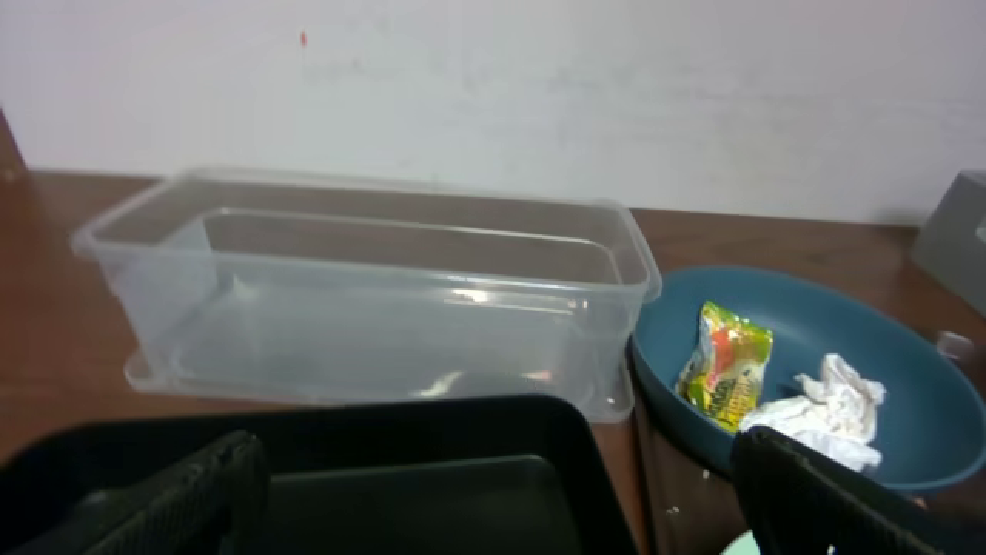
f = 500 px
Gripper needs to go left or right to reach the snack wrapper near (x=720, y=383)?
right
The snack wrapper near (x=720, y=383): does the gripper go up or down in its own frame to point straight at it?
down
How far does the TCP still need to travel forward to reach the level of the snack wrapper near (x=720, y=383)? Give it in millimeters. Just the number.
192
